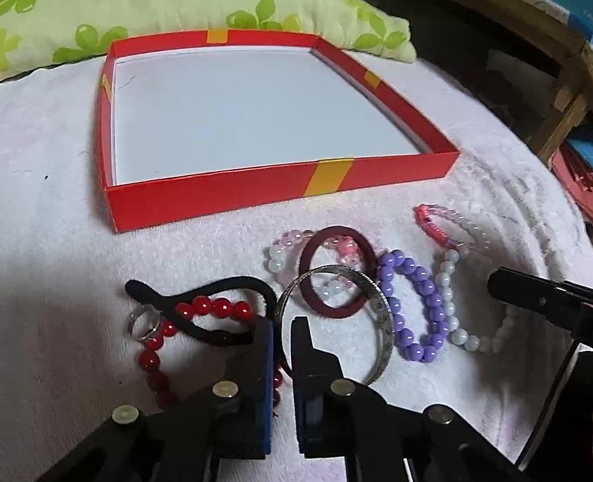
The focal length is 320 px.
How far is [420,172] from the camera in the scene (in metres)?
0.235

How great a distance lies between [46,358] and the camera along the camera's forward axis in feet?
0.341

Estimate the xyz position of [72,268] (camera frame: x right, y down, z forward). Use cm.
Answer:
(-11.5, 1.4, 13.4)

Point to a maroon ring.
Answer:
(359, 304)

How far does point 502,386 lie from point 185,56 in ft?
1.356

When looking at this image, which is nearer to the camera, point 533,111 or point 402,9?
point 533,111

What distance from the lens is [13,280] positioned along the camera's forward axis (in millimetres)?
118

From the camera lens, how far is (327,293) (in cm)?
16.1

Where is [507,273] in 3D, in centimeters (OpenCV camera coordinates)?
(13.1, 1.9, 16.4)

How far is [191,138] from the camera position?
208 millimetres

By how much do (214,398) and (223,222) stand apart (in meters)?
0.116

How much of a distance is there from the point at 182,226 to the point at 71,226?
68 mm

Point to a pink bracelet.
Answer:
[432,224]

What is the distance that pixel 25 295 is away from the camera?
0.116 meters

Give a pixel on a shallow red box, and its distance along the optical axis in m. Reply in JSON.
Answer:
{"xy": [224, 196], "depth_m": 0.166}

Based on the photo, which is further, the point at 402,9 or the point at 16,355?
the point at 402,9

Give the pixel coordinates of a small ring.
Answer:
[144, 328]

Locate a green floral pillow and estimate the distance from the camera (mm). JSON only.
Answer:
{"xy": [153, 3], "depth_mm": 286}

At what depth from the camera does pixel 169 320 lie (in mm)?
128

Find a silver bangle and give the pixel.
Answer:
(386, 330)

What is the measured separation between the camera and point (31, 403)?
8.9 cm

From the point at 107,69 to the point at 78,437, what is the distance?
0.283 meters

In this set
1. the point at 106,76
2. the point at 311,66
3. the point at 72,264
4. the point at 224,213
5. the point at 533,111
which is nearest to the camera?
the point at 72,264
